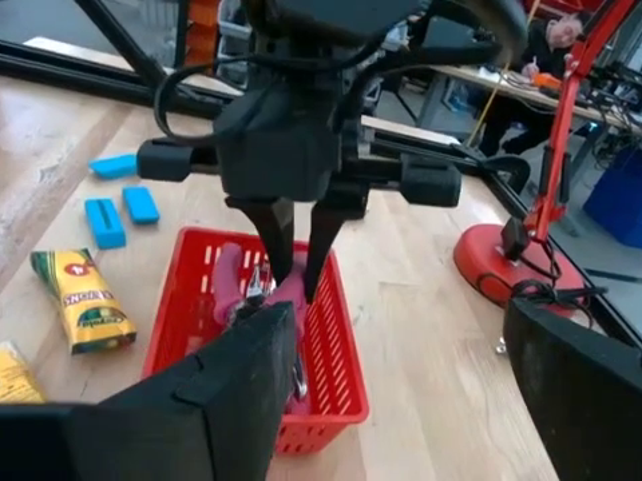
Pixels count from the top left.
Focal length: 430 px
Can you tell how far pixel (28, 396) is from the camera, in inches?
approximately 9.1 inches
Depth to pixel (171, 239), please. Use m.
approximately 0.389 meters
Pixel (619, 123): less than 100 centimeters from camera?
no
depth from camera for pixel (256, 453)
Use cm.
approximately 8.0 centimeters
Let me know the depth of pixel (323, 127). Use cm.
approximately 18.2 centimeters
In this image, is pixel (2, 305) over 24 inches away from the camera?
no
